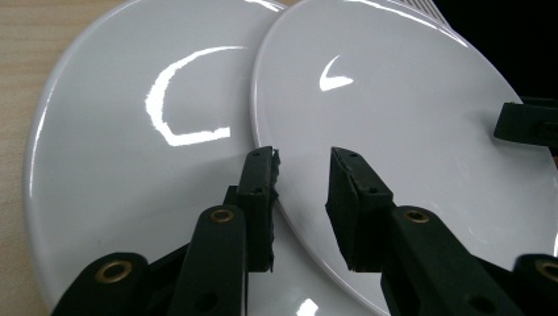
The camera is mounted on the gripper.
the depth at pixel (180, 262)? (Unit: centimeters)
6.5
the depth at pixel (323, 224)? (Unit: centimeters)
10.0
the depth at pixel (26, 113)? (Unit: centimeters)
9.9
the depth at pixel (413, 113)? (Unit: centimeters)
18.0
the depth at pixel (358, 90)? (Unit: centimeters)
17.0
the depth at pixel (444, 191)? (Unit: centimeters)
16.7
